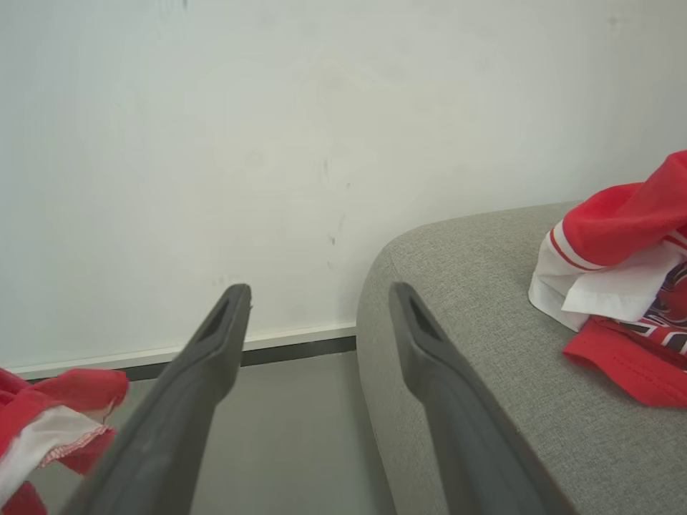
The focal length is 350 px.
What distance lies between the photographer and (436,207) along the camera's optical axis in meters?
0.566

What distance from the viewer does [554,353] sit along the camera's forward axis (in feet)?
0.751

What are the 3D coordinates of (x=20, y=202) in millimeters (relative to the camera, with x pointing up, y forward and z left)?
(81, 467, 462)

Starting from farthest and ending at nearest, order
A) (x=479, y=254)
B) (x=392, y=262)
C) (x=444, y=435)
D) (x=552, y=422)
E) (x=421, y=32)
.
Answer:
(x=421, y=32) > (x=392, y=262) > (x=479, y=254) > (x=552, y=422) > (x=444, y=435)

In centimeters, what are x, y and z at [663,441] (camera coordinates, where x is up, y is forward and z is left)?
(-9.7, 17.0, -16.9)

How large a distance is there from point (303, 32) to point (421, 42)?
0.491 feet

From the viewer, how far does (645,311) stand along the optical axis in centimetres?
20.3

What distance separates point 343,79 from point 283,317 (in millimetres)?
395

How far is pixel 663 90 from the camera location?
519mm

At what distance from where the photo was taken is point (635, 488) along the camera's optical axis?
157 mm

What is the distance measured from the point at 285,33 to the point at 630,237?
0.419m

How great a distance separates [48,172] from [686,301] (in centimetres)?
67.9

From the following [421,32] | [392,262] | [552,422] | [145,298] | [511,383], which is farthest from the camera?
[145,298]

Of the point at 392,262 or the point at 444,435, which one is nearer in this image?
the point at 444,435

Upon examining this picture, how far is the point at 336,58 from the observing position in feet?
1.478

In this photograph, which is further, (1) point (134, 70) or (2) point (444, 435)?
(1) point (134, 70)

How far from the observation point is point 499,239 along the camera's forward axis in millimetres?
360

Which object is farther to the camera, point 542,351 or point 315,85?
point 315,85

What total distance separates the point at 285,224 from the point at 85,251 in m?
0.314

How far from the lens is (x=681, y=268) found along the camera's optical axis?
0.206 metres

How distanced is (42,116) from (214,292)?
12.98 inches

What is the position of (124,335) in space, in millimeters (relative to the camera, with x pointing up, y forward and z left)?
(-142, 597, 398)

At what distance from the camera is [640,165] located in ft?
1.889
